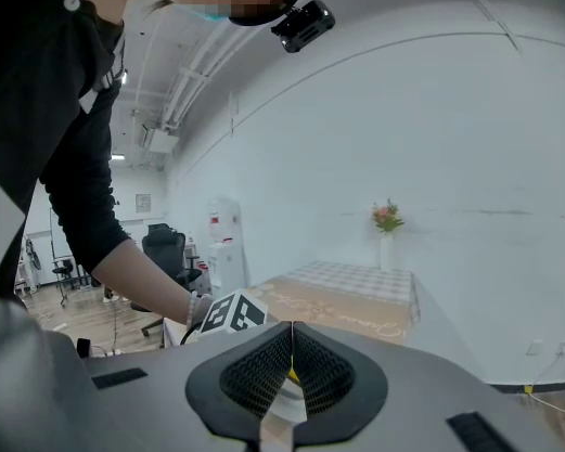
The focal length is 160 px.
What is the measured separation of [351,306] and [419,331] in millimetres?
596

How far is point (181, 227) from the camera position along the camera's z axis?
3.147 meters

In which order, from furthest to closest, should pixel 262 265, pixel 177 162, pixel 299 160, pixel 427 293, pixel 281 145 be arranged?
pixel 177 162, pixel 262 265, pixel 281 145, pixel 299 160, pixel 427 293

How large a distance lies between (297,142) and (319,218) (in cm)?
54.6

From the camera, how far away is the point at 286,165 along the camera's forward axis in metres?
1.151

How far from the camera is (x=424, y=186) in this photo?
589 mm

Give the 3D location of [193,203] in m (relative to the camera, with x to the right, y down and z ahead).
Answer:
(-1.438, -0.380, 2.522)

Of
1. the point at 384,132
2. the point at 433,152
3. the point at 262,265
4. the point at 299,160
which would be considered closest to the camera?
the point at 433,152

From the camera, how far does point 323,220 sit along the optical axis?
38.93 inches

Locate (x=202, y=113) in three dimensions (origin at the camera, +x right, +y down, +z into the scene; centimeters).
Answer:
(-126.8, -175.8, 220.7)

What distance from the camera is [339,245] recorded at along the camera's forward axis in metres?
0.925

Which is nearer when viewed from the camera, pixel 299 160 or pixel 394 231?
pixel 394 231

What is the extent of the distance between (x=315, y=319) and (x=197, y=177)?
2.541 m

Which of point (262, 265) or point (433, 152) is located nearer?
point (433, 152)

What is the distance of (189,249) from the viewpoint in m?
2.616

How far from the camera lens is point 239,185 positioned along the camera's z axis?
158.5 centimetres

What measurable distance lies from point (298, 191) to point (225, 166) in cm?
108.1

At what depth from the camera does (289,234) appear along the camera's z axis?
1195 millimetres

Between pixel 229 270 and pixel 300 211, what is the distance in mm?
928

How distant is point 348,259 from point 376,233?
0.226m

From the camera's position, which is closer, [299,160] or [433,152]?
[433,152]

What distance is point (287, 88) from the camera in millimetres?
1086

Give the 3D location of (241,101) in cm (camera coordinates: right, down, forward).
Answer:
(-45.3, -131.4, 151.4)
